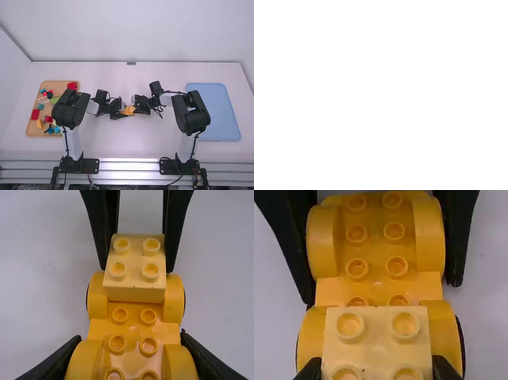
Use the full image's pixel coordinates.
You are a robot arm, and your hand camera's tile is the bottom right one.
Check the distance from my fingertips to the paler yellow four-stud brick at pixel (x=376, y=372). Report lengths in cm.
About 1 cm straight-line.

